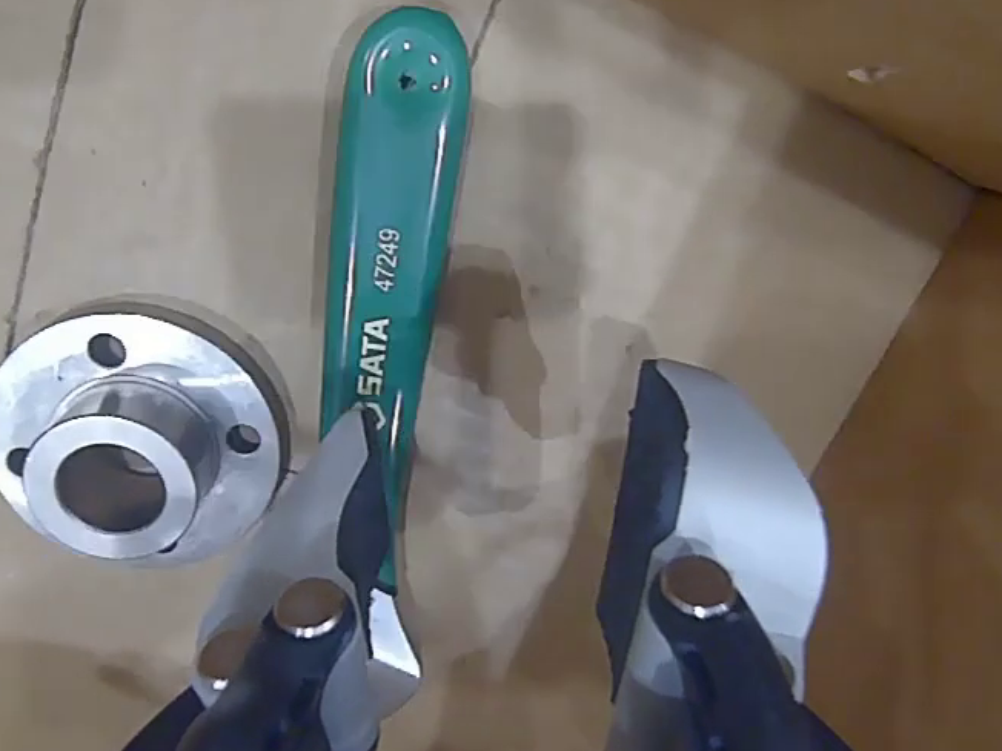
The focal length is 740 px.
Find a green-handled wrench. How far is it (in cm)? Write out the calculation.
Position in the image: (392, 228)
Edge pixels: (324, 355), (426, 364)
Apparent size = √((426 - 324)² + (364 - 355)²) = 102 px
True size ≈ 1.9 cm
Distance = focal length × true size / apparent size = 740 × 1.9 / 102 = 13.8 cm
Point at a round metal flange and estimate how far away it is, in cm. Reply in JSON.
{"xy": [136, 450], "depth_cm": 13.4}
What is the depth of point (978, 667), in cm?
12.7
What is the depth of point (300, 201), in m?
0.136
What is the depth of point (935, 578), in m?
0.140
